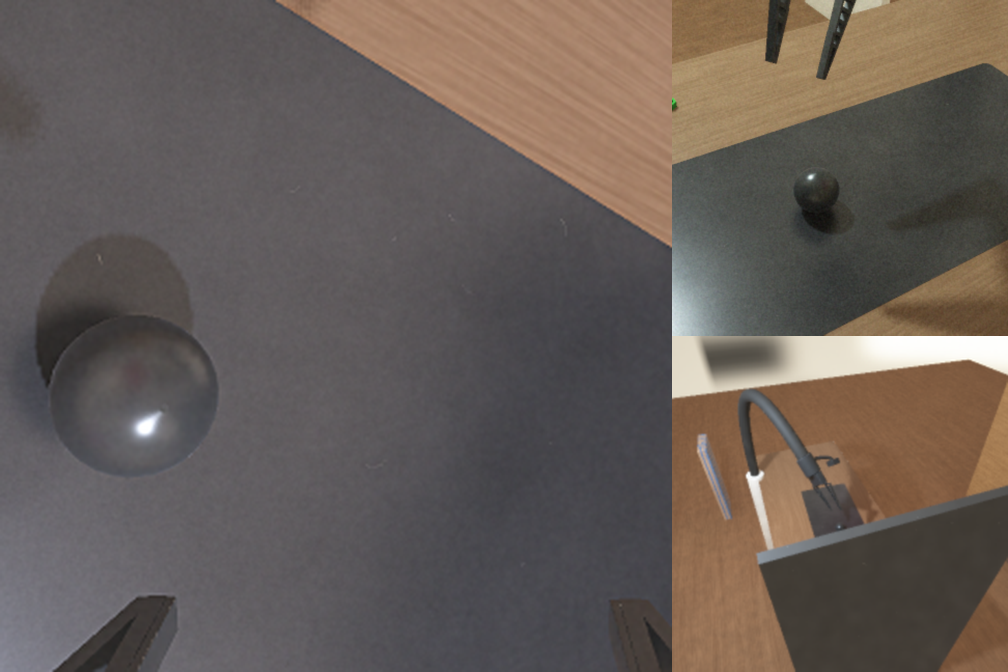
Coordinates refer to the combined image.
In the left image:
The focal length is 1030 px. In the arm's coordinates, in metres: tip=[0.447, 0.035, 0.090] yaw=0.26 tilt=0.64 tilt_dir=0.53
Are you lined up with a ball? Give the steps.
Ball: at (134, 397)
Spot straight below the gripper: (158, 472)
Offset right in the picture ≈ -0.010 m
Offset up in the picture ≈ 0.021 m
Picture right, in the arm's axes = (cos(yaw), sin(yaw)) = (cos(0.26), sin(0.26)) = (0.966, 0.257)
Picture up, in the arm's axes = (-sin(yaw), cos(yaw)) = (-0.257, 0.966)
Move = offset right × picture right + offset up × picture up = -0.010 × (0.966, 0.257) + 0.021 × (-0.257, 0.966) = (-0.015, 0.018) m
Target = tip + move = (0.447, 0.035) + (-0.015, 0.018) = (0.432, 0.053) m
Distance to move = √((-0.015)² + 0.018²) = 0.023 m
Lined up (within 0.02 m)? 0.023 ≥ 0.02, so no
